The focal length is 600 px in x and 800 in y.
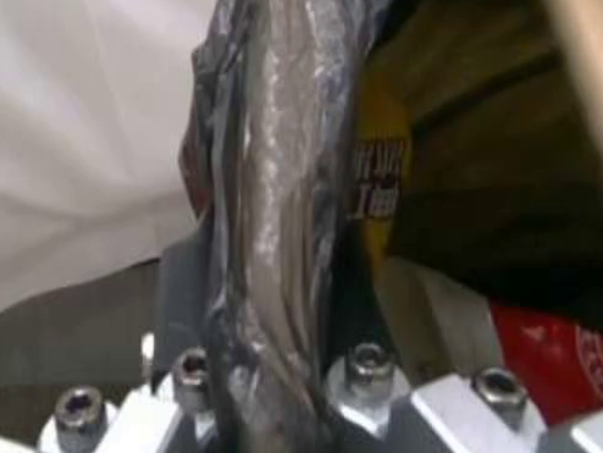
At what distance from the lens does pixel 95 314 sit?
52.2 cm

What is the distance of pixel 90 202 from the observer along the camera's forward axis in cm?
32.1

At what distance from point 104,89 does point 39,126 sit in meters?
0.036

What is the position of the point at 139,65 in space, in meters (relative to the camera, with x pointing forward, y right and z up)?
(0.282, -0.079, 0.059)

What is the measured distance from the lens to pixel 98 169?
1.012 feet

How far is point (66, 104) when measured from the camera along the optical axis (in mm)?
279

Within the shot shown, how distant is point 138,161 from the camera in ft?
1.037

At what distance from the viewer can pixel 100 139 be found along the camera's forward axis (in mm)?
298

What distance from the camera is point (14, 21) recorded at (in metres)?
0.251

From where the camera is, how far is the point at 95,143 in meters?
0.298

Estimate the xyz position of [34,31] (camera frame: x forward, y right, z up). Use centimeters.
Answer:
(25.5, -12.1, 6.7)
